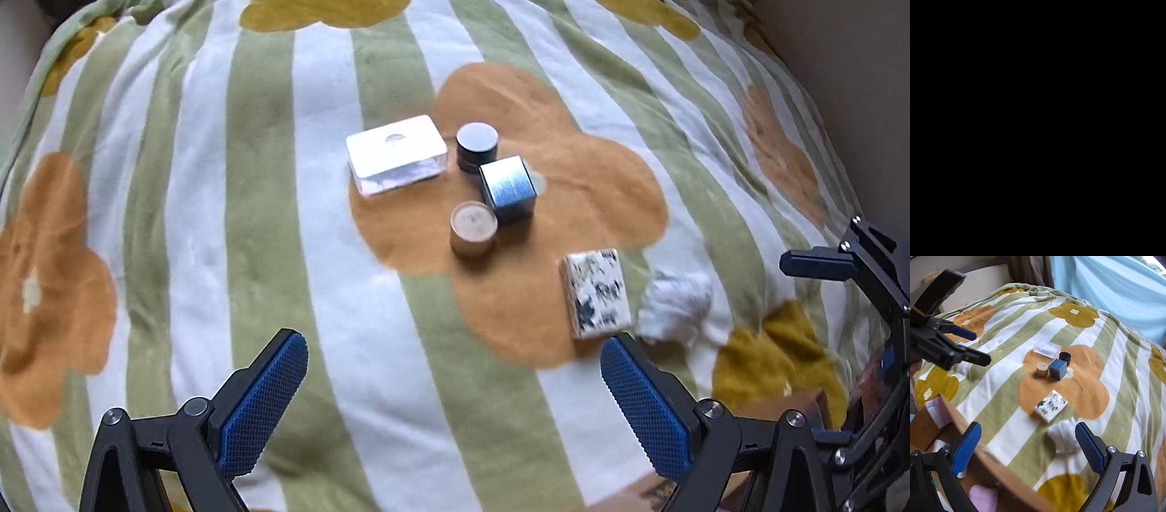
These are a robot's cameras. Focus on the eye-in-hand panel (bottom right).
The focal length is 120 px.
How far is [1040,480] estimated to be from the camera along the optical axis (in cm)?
18.4

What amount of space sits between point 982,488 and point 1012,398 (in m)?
0.219

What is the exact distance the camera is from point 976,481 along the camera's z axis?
16.5cm

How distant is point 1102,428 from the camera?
224 mm

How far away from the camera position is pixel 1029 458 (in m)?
0.215

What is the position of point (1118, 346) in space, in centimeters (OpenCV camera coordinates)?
(33.7, -15.9, 40.2)

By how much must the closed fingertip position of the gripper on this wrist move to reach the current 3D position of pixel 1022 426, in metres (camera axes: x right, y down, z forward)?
(-0.023, 0.051, 0.128)

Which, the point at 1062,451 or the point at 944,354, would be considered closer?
the point at 944,354

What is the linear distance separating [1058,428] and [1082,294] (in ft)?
3.513

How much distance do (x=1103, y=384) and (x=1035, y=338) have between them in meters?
0.280

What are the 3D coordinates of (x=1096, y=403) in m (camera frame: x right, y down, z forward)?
(0.142, 0.044, 0.266)

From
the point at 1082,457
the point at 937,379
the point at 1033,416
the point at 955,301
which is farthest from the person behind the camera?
the point at 955,301

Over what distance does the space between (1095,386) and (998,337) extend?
0.379m

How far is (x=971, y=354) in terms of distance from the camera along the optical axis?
5.00 inches

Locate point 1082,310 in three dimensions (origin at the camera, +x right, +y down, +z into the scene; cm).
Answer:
(24.2, -39.1, 52.8)

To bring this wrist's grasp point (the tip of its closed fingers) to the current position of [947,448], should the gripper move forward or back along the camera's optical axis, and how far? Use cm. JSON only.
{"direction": "back", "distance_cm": 6.7}

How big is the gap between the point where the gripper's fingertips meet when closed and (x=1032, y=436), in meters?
0.134

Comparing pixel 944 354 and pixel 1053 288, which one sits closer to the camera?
pixel 944 354

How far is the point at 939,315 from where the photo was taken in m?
0.423

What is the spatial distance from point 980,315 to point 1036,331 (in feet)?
1.008

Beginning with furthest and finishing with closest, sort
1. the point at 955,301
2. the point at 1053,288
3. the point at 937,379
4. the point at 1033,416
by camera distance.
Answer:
1. the point at 1053,288
2. the point at 955,301
3. the point at 937,379
4. the point at 1033,416

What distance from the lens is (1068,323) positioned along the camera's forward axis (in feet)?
1.545

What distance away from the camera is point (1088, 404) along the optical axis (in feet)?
0.875

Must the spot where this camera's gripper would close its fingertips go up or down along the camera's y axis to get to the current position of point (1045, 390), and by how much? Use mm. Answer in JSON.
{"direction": "up", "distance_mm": 28}

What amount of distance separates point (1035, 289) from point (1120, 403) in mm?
855

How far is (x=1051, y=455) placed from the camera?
0.215 m
